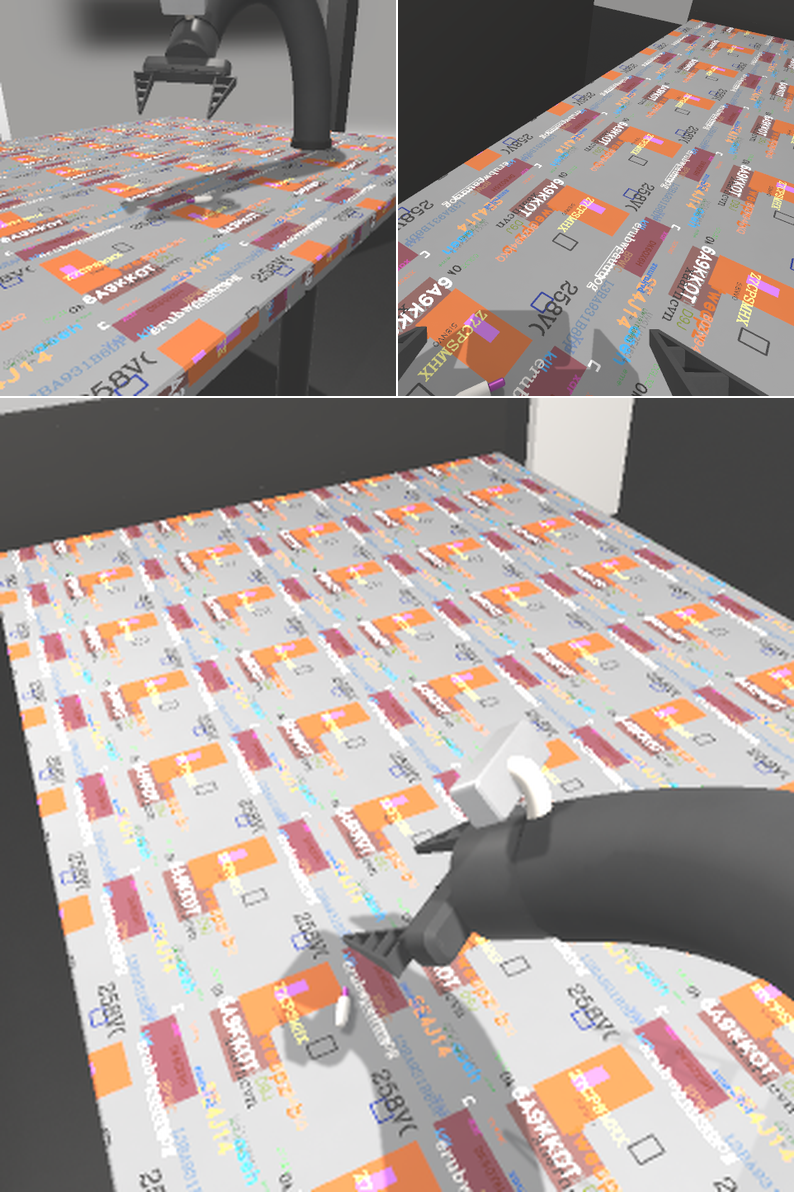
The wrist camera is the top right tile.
Robot, how far forward along the approach axis is the plug from your fingertips?
=> around 79 millimeters
In the wrist cam, what up/down offset separates the end effector's pointing axis from the plug?
=> down: 71 millimeters
For the plug, what's the left/right correction for the gripper?
=> left: 40 millimeters
